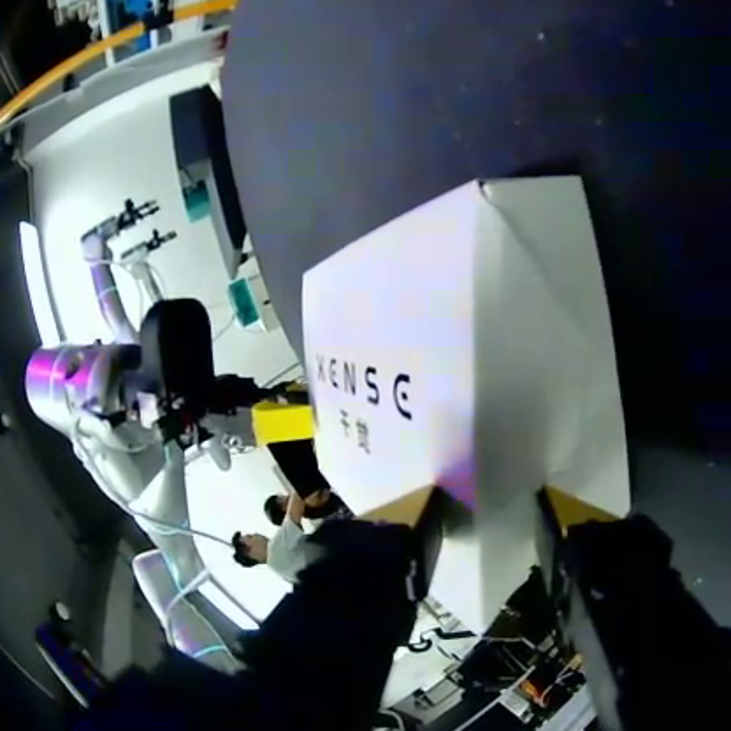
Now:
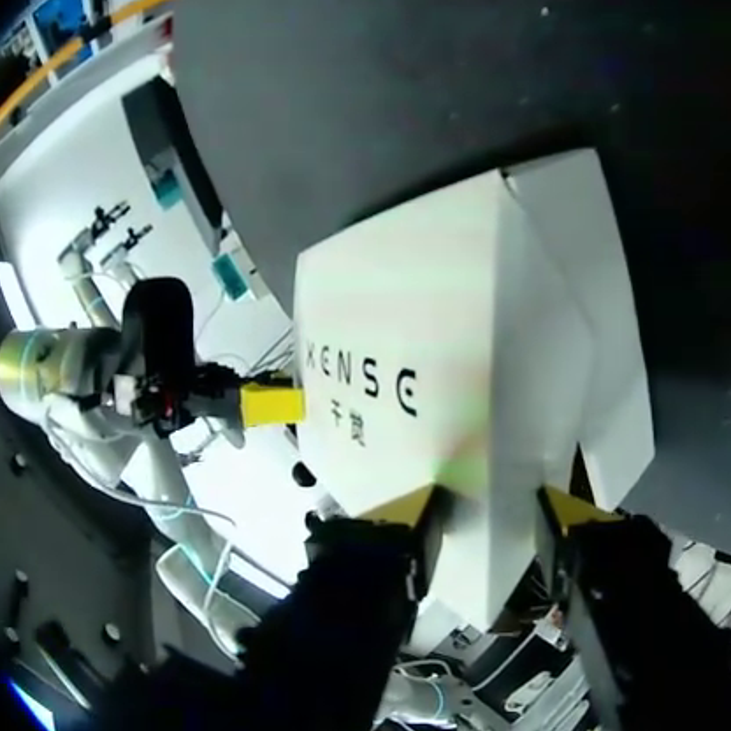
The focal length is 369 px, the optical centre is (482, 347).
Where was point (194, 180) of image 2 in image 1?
[223, 197]
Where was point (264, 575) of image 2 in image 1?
[228, 600]
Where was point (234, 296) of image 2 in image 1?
[245, 322]
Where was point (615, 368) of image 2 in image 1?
[589, 399]
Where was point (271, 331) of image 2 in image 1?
[278, 361]
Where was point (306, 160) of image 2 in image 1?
[324, 182]
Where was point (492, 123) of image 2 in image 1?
[489, 145]
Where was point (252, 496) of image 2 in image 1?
[230, 521]
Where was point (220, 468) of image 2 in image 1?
[203, 486]
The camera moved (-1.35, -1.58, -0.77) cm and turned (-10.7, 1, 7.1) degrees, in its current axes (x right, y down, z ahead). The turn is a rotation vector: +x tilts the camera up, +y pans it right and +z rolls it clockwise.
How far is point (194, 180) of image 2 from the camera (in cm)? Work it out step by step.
In image 1: (223, 197)
Lens distortion: too large to triangulate
Depth ≈ 83.0 cm
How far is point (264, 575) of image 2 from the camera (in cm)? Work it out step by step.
In image 1: (228, 600)
Lens distortion: too large to triangulate
Depth ≈ 254.3 cm
